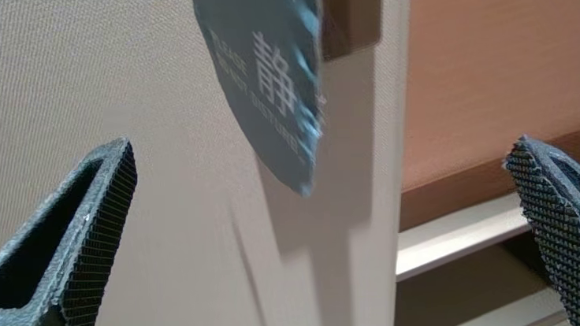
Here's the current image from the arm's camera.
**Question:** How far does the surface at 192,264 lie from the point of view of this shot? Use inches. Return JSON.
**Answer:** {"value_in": 13.6}

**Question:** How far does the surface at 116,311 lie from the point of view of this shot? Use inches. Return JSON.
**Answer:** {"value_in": 13.5}

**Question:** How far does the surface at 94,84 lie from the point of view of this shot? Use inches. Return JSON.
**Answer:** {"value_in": 9.5}

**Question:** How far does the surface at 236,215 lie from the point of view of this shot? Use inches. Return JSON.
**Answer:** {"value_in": 13.1}

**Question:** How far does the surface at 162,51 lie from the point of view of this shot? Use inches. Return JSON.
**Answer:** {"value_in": 9.7}

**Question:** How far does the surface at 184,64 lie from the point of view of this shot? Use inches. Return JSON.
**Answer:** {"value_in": 10.0}

